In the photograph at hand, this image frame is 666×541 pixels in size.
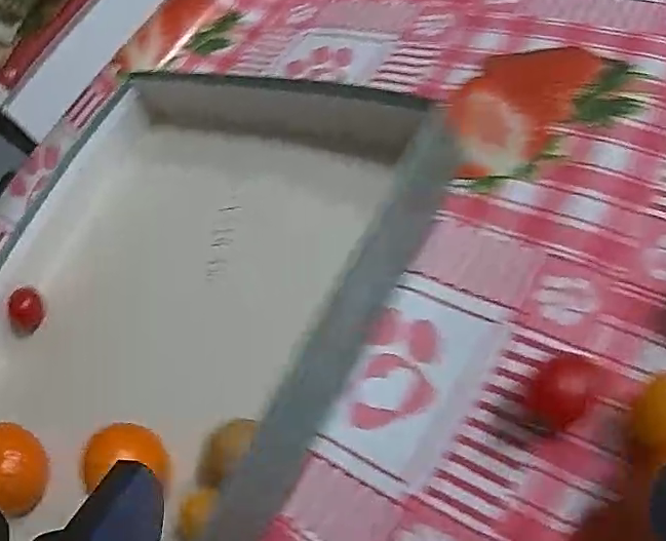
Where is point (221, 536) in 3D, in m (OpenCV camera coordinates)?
(-0.036, 0.082, 0.183)

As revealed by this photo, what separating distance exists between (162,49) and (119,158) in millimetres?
80

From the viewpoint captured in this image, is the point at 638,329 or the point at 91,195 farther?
the point at 91,195

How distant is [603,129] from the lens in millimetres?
229

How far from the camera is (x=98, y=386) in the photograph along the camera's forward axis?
10.75 inches

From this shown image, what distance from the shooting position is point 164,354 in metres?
0.26

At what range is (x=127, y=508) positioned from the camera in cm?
10.1

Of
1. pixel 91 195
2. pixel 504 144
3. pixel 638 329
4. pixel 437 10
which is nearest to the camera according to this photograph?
pixel 638 329

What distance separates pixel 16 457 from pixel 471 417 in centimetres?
19.1

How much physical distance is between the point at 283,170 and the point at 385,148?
53 millimetres

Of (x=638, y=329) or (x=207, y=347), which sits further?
(x=207, y=347)

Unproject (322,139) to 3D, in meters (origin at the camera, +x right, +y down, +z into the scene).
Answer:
(-0.005, -0.060, 0.283)

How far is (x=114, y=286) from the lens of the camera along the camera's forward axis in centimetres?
30.3

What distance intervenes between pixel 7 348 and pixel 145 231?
0.11 m

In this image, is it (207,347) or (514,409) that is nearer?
(514,409)

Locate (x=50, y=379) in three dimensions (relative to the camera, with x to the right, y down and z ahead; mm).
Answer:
(-143, 53, 292)

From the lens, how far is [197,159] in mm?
323

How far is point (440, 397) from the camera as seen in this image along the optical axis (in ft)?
0.67

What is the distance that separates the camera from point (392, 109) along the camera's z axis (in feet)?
0.79

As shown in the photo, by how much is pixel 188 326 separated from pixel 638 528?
7.58 inches

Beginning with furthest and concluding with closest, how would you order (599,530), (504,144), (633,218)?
(504,144)
(633,218)
(599,530)

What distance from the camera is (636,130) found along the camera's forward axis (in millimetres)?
222

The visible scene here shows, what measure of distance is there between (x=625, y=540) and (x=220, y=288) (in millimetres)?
187
